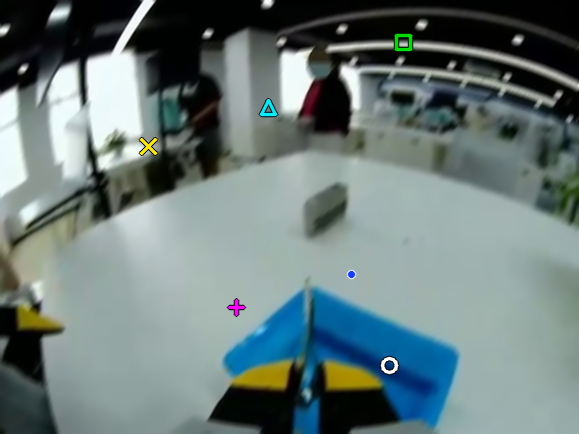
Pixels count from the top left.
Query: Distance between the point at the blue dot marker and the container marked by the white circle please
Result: Approx. 6.4 in.
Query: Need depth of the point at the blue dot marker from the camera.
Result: Approx. 13.9 in.
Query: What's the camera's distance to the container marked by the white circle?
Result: Approx. 8.0 in.
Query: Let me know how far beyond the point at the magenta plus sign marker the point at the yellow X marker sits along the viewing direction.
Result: Approx. 79.2 in.
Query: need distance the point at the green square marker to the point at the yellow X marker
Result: Approx. 169.3 in.
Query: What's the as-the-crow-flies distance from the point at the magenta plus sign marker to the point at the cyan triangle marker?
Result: Approx. 155.6 in.
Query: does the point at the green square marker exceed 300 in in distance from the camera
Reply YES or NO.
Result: NO.
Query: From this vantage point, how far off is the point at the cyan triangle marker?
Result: Approx. 148.3 in.
